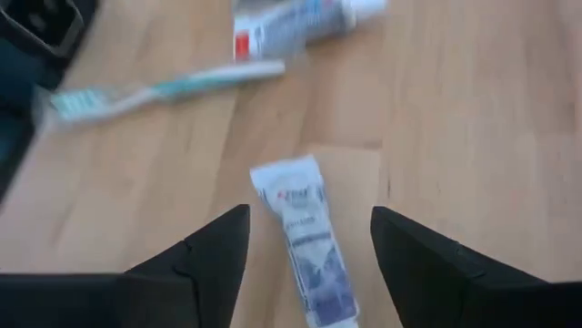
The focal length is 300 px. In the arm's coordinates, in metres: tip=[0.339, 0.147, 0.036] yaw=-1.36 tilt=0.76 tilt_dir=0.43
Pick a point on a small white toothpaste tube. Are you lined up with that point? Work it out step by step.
Small white toothpaste tube: pixel (305, 239)
Where the gripper would land if it went straight down: (324, 229)
Offset right in the image ~ -0.008 m
Offset up in the image ~ -0.004 m
Image right, in the arm's axes = (cos(yaw), sin(yaw)) = (cos(-1.36), sin(-1.36)) = (0.209, -0.978)
Image up, in the arm's axes = (-sin(yaw), cos(yaw)) = (0.978, 0.209)
Move = offset right * image right + offset up * image up = -0.008 * (0.209, -0.978) + (-0.004) * (0.978, 0.209) = (-0.006, 0.007) m
Goal = tip + move = (0.339, 0.147) + (-0.006, 0.007) = (0.333, 0.154) m
Distance to move = sqrt((-0.006)**2 + 0.007**2) = 0.009 m
Lined up (within 0.02 m)? 0.009 < 0.02, so yes
